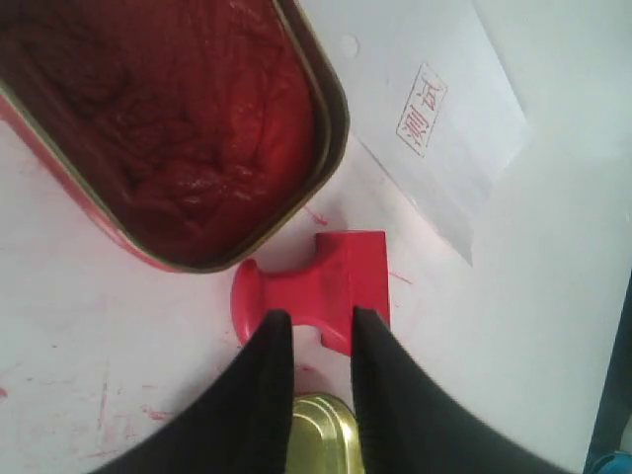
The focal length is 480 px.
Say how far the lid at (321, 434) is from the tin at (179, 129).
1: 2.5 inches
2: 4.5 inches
2
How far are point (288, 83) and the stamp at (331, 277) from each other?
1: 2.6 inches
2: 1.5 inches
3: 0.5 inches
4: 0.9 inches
1
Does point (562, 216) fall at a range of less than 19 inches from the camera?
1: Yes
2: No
1
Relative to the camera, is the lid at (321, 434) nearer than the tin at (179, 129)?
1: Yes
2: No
2
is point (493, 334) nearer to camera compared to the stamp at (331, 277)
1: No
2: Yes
1
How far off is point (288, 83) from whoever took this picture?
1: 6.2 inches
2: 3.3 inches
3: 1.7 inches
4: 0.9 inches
1
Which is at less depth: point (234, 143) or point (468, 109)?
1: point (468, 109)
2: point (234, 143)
2
